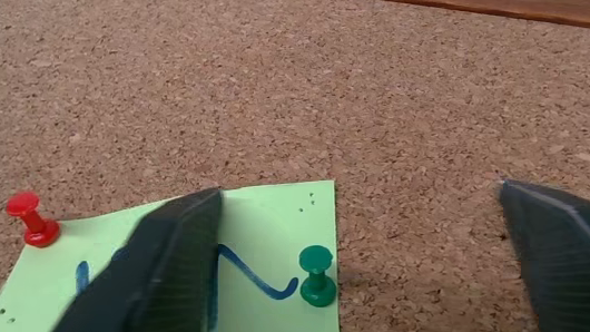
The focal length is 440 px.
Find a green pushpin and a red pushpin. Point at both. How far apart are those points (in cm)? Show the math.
Green pushpin: pixel (315, 276), depth ≈ 9.0 cm
Red pushpin: pixel (31, 220), depth ≈ 10.0 cm
Offset across the image ≈ 6.6 cm
Depth offset = 10.0 - 9.0 = 1.0 cm
Straight-line distance = √(offset across the image² + depth offset²) = √(6.6² + 1.0²) = 6.7 cm
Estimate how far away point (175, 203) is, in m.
0.091
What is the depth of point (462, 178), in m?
0.112
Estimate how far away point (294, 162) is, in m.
0.118
